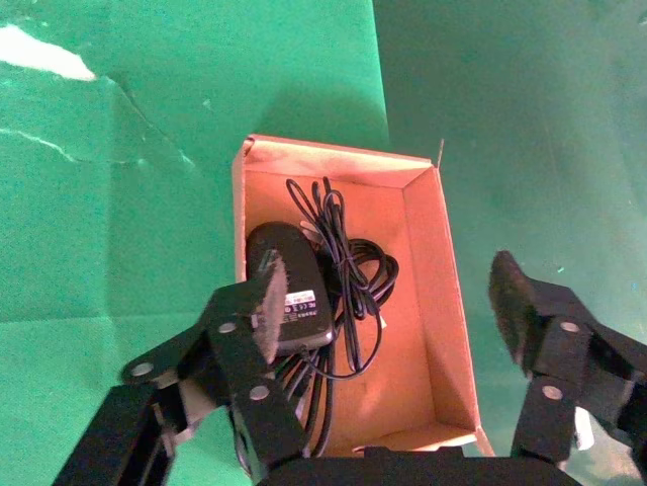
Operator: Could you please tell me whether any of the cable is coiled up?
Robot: Yes, some of the cable is coiled up.
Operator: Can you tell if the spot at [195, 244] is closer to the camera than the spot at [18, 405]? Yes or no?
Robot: No.
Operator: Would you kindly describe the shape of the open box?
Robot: The open box is rectangular.
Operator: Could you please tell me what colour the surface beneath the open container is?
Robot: The surface is green.
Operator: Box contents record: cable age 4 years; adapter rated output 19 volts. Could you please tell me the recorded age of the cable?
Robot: The recorded age of the cable is 4 years.
